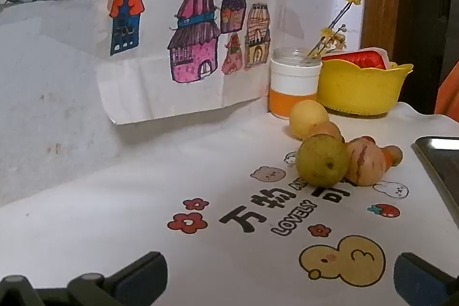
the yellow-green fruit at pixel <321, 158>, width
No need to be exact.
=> Approximately 0.05 metres
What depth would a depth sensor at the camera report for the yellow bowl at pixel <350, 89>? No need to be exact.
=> Approximately 0.58 metres
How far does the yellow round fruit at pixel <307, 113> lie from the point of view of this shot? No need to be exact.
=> Approximately 0.46 metres
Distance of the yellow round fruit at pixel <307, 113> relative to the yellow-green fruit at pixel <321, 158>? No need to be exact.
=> Approximately 0.15 metres
